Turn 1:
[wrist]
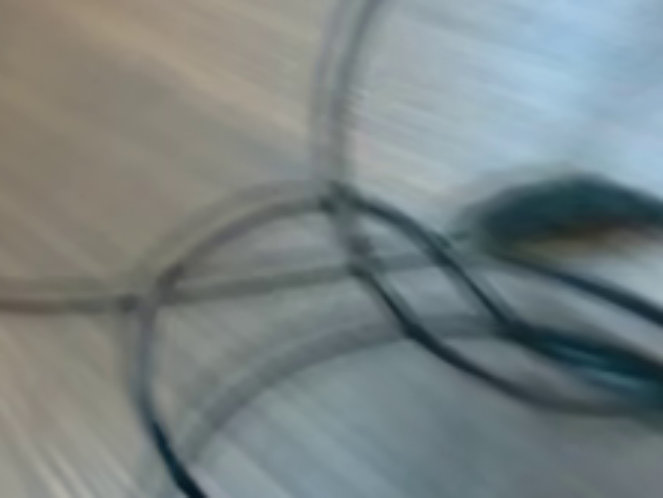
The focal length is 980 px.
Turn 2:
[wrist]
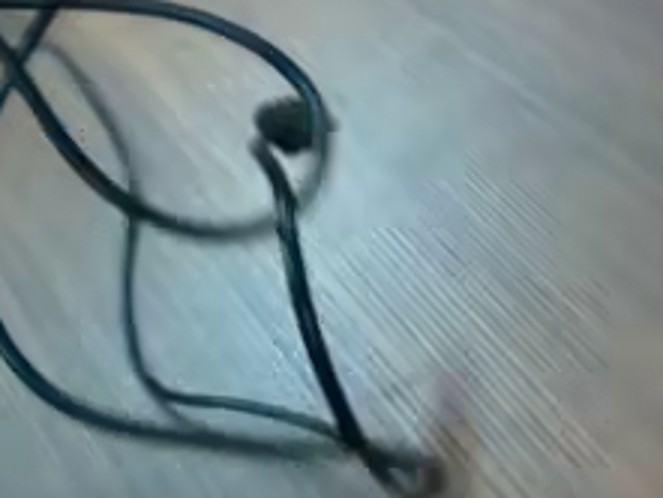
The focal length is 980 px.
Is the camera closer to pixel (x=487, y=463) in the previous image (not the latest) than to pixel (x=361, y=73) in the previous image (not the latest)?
yep
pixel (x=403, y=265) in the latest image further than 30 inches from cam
nope
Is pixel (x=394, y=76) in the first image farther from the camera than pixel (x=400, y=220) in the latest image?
nope
